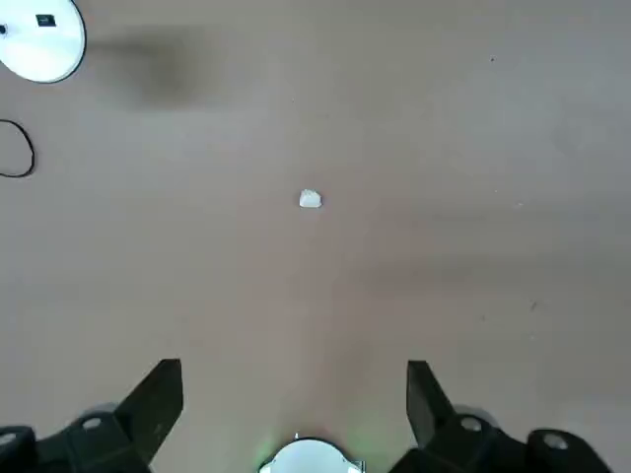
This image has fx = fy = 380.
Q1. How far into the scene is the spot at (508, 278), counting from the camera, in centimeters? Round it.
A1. 63 cm

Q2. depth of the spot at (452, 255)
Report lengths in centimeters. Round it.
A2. 62 cm

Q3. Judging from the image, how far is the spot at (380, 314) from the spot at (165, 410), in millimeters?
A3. 549 mm

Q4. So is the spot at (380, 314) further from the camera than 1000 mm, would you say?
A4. No

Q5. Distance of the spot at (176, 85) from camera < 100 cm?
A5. Yes

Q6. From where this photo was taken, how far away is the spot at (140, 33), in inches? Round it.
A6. 22 in

